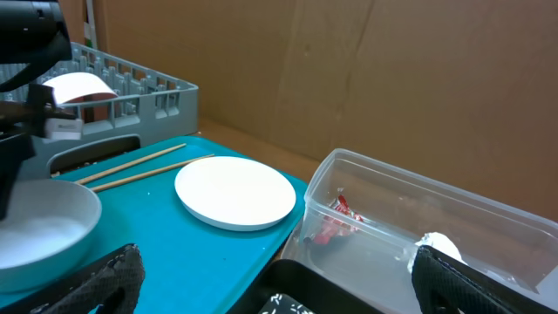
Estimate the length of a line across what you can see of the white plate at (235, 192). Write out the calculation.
Actual size ≈ 17.9 cm
Edges: (178, 194), (295, 194)
Size in pixels = 295 − 178 = 117 px
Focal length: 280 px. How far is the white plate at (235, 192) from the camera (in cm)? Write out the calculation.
Depth = focal length × actual size ÷ size in pixels = 280 × 17.9 ÷ 117 = 42.8 cm
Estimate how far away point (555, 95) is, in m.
0.441
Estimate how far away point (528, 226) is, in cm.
37.3
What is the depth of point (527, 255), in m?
0.383
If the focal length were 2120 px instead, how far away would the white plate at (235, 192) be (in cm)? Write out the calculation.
Depth = focal length × actual size ÷ size in pixels = 2120 × 17.9 ÷ 117 = 324.3 cm
